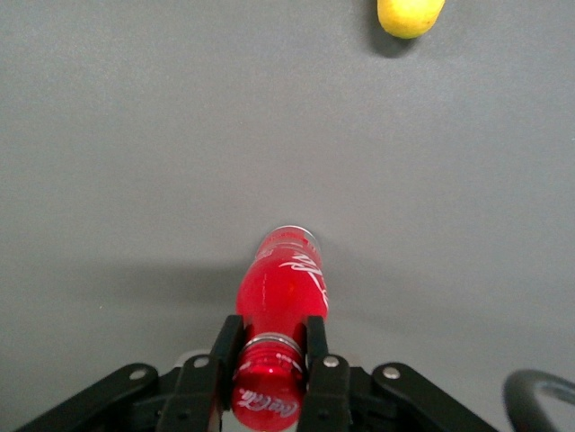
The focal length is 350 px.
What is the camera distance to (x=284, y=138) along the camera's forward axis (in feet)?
0.945

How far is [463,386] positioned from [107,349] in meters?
0.335

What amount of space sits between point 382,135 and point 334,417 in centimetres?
24.6

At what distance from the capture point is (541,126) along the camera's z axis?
0.281m

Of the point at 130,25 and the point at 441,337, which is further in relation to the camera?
the point at 441,337

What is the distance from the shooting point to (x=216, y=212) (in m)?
0.299

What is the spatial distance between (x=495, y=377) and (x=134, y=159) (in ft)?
1.244

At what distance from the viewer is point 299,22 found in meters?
0.273

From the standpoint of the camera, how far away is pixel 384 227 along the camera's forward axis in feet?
0.977

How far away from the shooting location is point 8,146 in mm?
295

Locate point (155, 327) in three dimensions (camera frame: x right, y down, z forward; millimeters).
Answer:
(-125, 102, 318)

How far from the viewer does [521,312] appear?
307mm

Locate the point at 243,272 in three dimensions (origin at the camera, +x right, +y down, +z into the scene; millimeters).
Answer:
(-43, 49, 307)

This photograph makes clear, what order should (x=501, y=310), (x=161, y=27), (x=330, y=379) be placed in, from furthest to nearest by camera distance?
(x=501, y=310), (x=161, y=27), (x=330, y=379)

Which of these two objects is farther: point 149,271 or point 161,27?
point 149,271

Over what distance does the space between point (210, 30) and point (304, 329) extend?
247 millimetres

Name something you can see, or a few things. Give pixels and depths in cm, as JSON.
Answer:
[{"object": "bottle", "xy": [280, 292], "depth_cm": 16.1}]

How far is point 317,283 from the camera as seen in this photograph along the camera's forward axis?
0.179m
